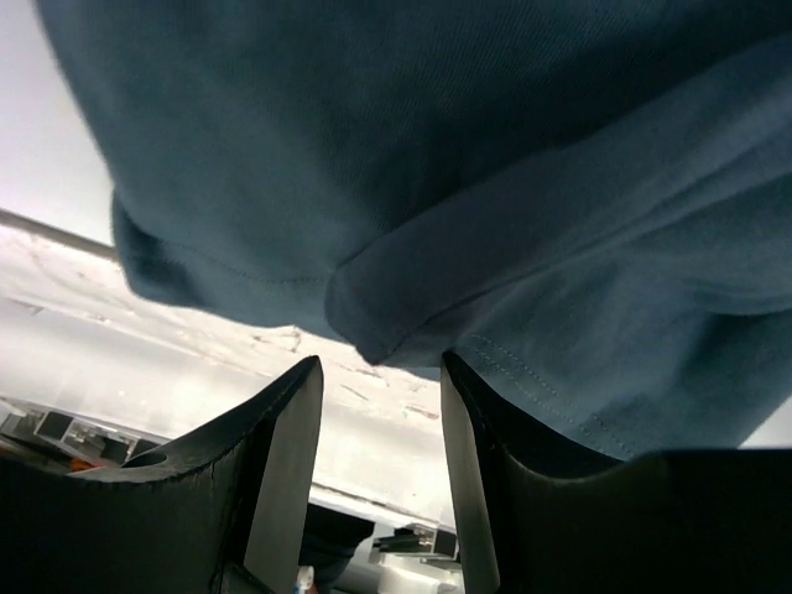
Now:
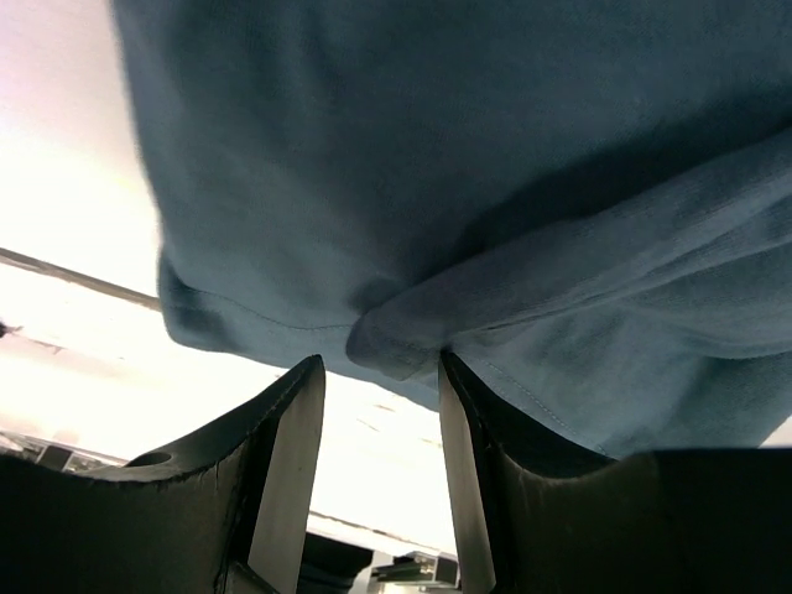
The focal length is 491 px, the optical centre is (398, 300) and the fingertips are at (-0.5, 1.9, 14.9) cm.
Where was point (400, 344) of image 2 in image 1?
[380, 311]
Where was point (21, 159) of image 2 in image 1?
out of view
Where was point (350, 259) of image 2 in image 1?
[314, 199]
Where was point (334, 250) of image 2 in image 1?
[295, 188]
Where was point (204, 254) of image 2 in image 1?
[157, 195]
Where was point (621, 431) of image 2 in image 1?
[619, 398]
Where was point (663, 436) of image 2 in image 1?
[665, 403]
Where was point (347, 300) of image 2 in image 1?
[315, 248]
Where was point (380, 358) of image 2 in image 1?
[361, 326]
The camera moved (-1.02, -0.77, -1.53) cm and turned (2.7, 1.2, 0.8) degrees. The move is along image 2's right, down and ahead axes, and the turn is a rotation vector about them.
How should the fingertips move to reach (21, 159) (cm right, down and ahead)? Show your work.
In image 1: out of view, so can't triangulate
Estimated depth ≈ 14.2 cm
Right of the camera ≈ -11.1 cm
Down from the camera ≈ -4.2 cm
Offset = (right, down, depth) − fingertips = (-11.1, -4.2, 14.2) − (-0.5, 1.9, 14.9) = (-10.6, -6.1, -0.7) cm
Between the fingers? no
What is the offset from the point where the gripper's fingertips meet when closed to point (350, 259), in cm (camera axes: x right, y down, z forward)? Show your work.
In image 1: (314, 199)
Lens distortion: small
With the camera's turn undone = (314, 199) rotated by (-2.7, -1.2, -0.8) degrees = (303, 224)
Shift in x = 303 − 350 = -47 px
Pixels from centre = 303 − 398 = -95 px
Depth = (focal length × move right − pixels from centre × move ahead) ÷ shift = (491 × (-1.02) − (-95) × (-1.53)) ÷ (-47) = (-500.82 − 145.35) ÷ (-47) = -646.17 ÷ (-47) = 13.7 cm
Right of the camera = (x − centre x) × depth ÷ focal length = (350 − 398) × 13.7 ÷ 491 = -1.3 cm
Down from the camera = (y − centre y) × depth ÷ focal length = (259 − 300) × 13.7 ÷ 491 = -1.1 cm
Offset = (right, down, depth) − fingertips = (-1.3, -1.1, 13.7) − (-0.5, 1.9, 14.9) = (-0.8, -3.0, -1.2) cm
Between the fingers? no
